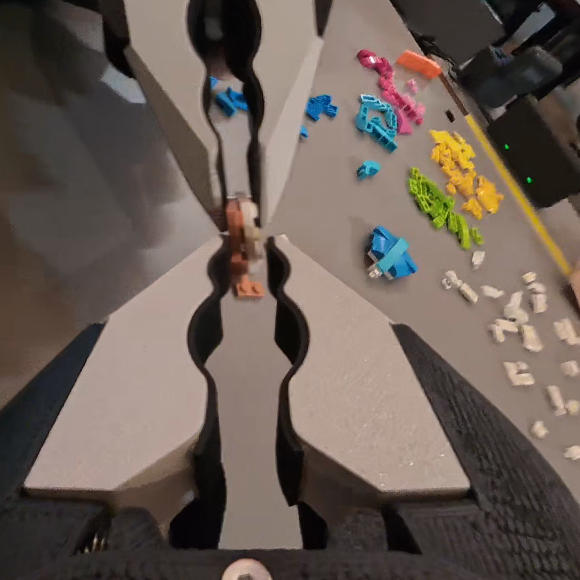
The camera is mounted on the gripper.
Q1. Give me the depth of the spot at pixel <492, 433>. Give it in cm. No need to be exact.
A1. The camera is 8 centimeters from the spot at pixel <492, 433>.

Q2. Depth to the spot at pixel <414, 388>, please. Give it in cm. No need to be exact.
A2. 8 centimeters or so.

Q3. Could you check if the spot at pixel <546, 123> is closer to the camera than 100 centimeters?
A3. yes

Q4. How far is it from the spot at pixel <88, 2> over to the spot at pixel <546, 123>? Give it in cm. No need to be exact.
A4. Roughly 53 centimeters.

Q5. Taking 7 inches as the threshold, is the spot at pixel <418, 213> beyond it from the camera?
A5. yes

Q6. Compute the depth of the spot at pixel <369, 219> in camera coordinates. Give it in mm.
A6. The camera is 336 millimeters from the spot at pixel <369, 219>.

